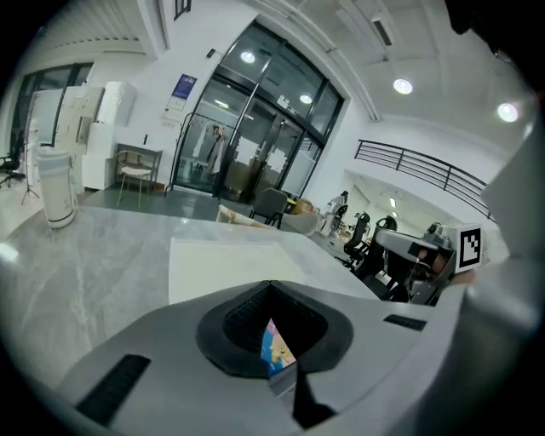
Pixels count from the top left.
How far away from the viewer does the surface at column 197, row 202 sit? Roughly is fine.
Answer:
219 centimetres
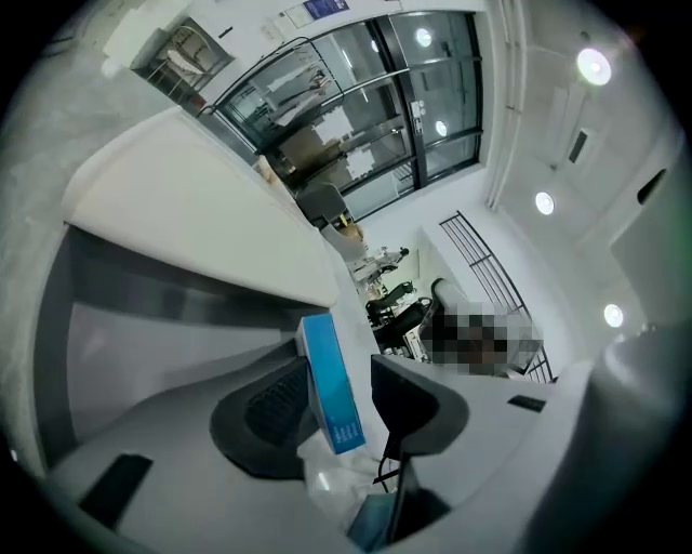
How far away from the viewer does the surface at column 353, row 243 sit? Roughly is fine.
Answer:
129 centimetres
